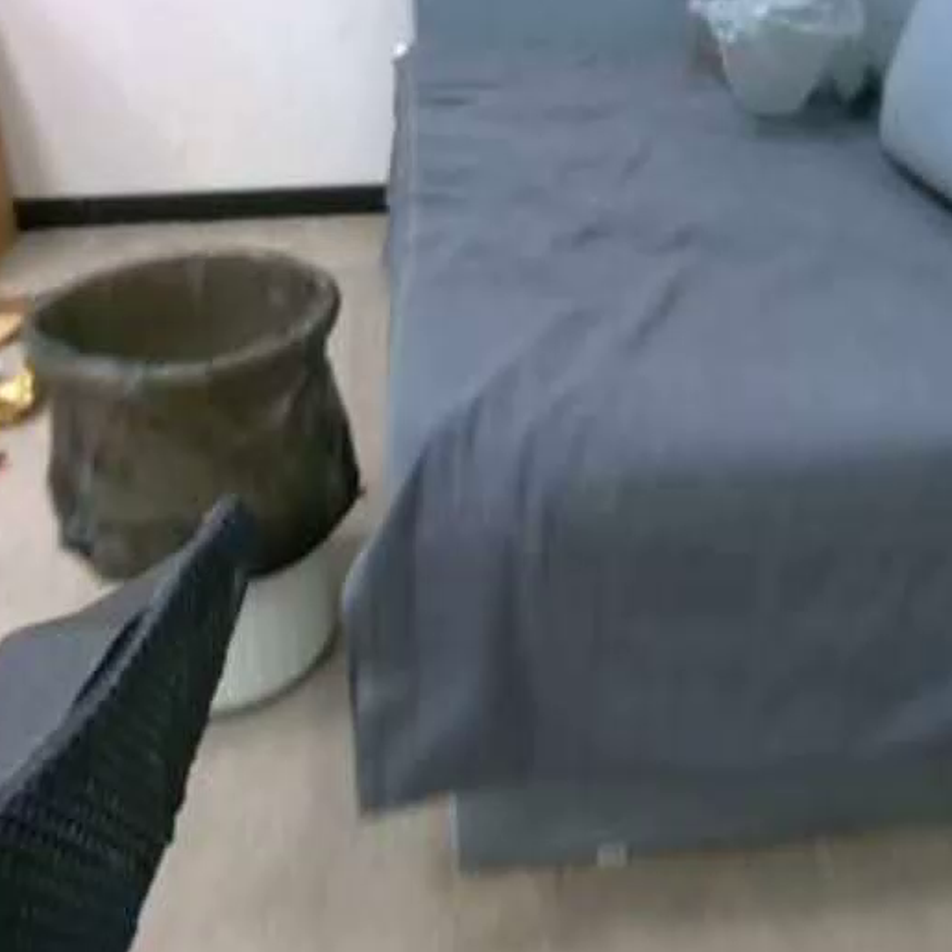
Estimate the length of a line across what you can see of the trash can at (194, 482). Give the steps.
Real span: about 24.3 cm
Edges: (53, 505), (354, 458)
Apparent span = sqrt((354 - 53)^2 + (505 - 458)^2) = 305 px
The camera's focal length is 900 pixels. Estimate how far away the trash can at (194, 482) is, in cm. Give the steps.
Depth = focal length * real span / apparent span = 900 * 24.3 / 305 = 71.7 cm
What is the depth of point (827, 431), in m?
0.554
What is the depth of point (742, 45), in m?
1.031
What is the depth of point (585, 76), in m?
1.310
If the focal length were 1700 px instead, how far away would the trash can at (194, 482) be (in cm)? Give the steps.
Depth = focal length * real span / apparent span = 1700 * 24.3 / 305 = 135.4 cm
